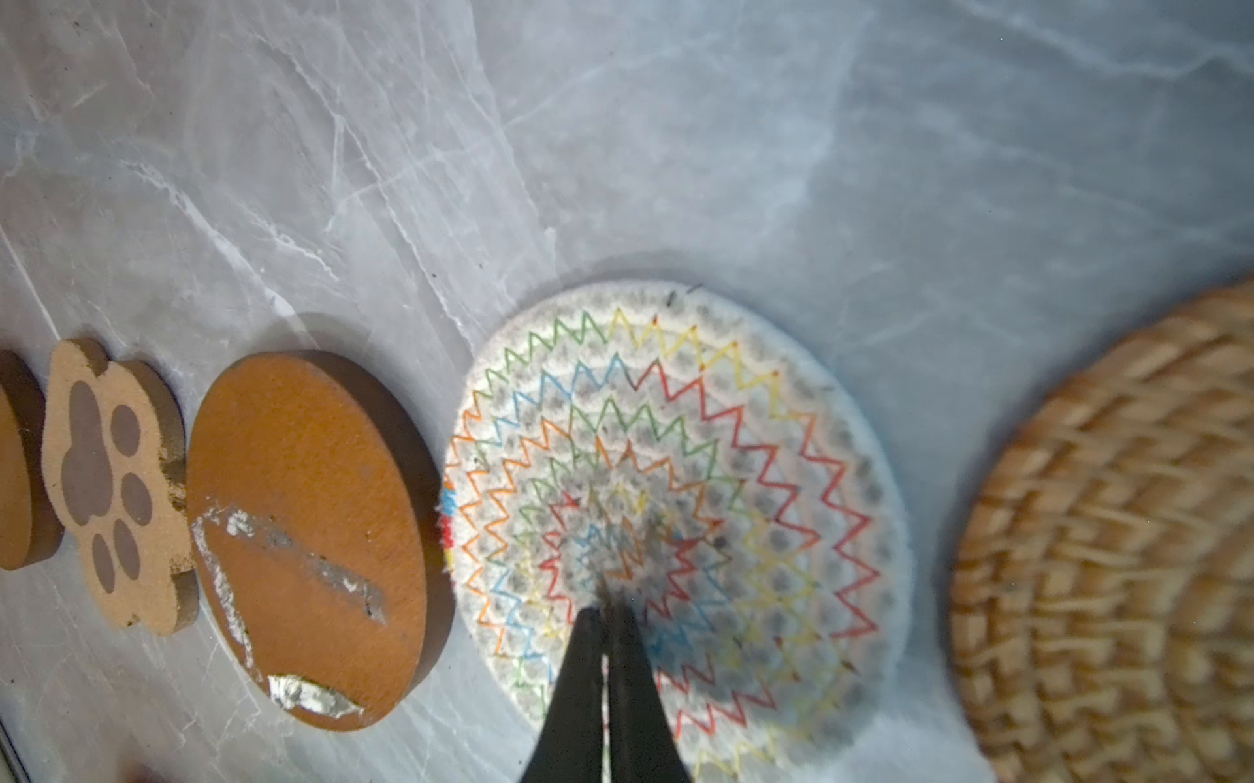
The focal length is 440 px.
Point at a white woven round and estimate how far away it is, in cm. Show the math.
Position in the image: (668, 468)
Edges: (448, 449), (908, 605)
Apparent span = √((908 - 448)² + (605 - 449)²) = 486 px
Real span ≈ 10.0 cm
Distance = focal length · real span / apparent span = 440 · 10.0 / 486 = 9.1 cm
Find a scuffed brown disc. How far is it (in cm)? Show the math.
Position in the image: (311, 471)
Edges: (296, 353), (340, 729)
Apparent span = √((340 - 296)² + (729 - 353)²) = 379 px
Real span ≈ 10.6 cm
Distance = focal length · real span / apparent span = 440 · 10.6 / 379 = 12.3 cm
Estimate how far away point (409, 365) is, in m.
0.122
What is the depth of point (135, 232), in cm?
17.0
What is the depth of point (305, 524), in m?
0.128
